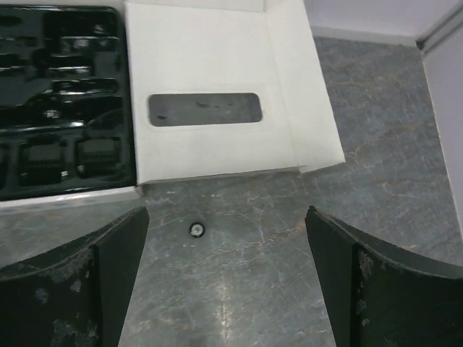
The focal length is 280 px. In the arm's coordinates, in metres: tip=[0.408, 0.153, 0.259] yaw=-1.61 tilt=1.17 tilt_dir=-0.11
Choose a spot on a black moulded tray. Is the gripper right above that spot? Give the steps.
Black moulded tray: at (66, 129)
Spot straight below the gripper: (201, 242)
Error right in the picture ≈ -0.169 m
Error up in the picture ≈ 0.129 m
Picture right, in the arm's axes = (cos(yaw), sin(yaw)) = (cos(-1.61), sin(-1.61)) = (-0.039, -0.999)
Picture up, in the arm's axes = (-sin(yaw), cos(yaw)) = (0.999, -0.039)
Move = error right × picture right + error up × picture up = -0.169 × (-0.039, -0.999) + 0.129 × (0.999, -0.039) = (0.135, 0.164) m
Goal = tip + move = (0.408, 0.153) + (0.135, 0.164) = (0.543, 0.317) m
Distance to move = √(0.135² + 0.164²) = 0.212 m
Lined up (within 0.02 m)? 0.212 ≥ 0.02, so no
